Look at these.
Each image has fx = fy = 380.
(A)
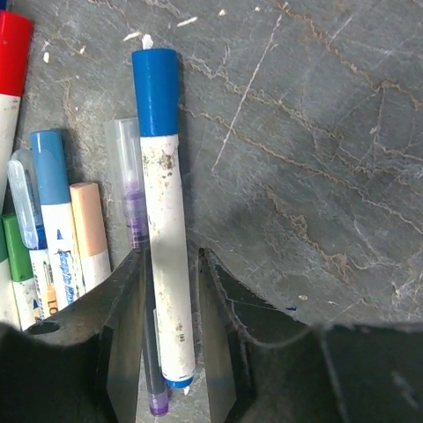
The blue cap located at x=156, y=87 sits 123 mm from the camera.
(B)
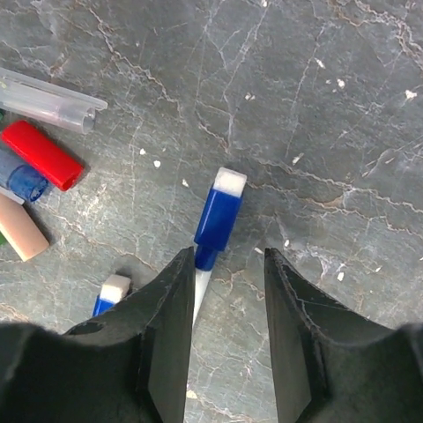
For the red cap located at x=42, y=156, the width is 13 mm.
